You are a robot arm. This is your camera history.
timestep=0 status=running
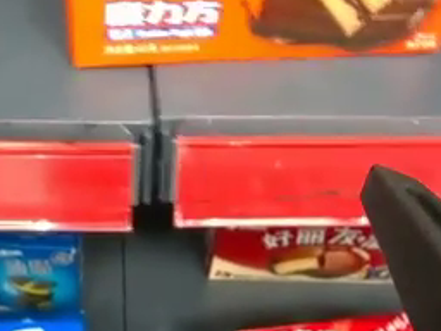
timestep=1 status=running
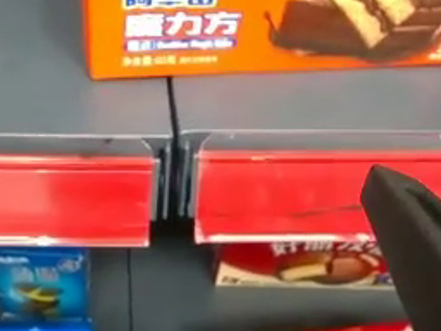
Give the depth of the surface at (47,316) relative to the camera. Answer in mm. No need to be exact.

around 586 mm

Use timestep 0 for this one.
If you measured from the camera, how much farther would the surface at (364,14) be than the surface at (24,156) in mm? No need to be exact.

around 43 mm

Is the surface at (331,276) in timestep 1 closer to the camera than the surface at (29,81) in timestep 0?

nope

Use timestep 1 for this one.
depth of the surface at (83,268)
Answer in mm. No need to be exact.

around 535 mm

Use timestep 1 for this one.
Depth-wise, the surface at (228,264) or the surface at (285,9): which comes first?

the surface at (285,9)

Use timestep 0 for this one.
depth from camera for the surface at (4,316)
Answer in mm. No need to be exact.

around 460 mm

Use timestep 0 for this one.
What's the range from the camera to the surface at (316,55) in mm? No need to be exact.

around 280 mm

